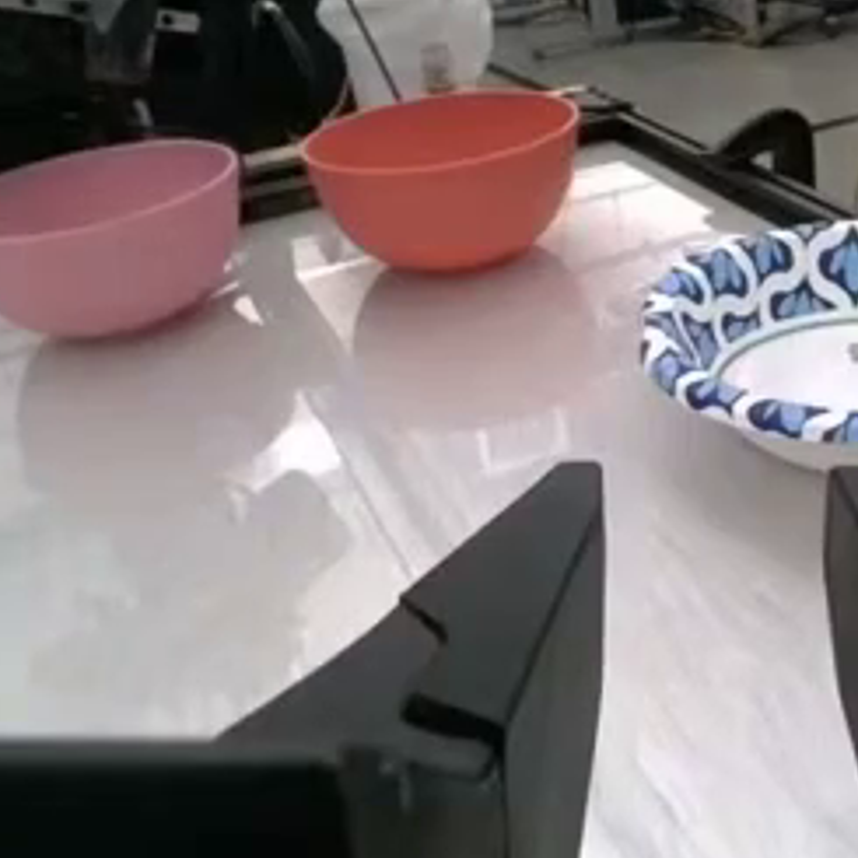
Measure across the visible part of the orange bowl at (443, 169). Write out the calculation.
True size: about 13.1 cm
Edge pixels: (325, 204), (570, 163)
Size in pixels = sqrt((570 - 325)^2 + (204 - 163)^2) = 248 px
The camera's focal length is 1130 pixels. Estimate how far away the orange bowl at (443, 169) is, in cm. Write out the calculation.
Distance from the camera = focal length * true size / size in pixels = 1130 * 13.1 / 248 = 59.7 cm
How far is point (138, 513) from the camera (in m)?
0.433
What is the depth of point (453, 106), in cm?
69.7
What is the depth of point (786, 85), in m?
3.551
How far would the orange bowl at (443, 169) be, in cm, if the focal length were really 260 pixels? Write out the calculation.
Distance from the camera = focal length * true size / size in pixels = 260 * 13.1 / 248 = 13.7 cm
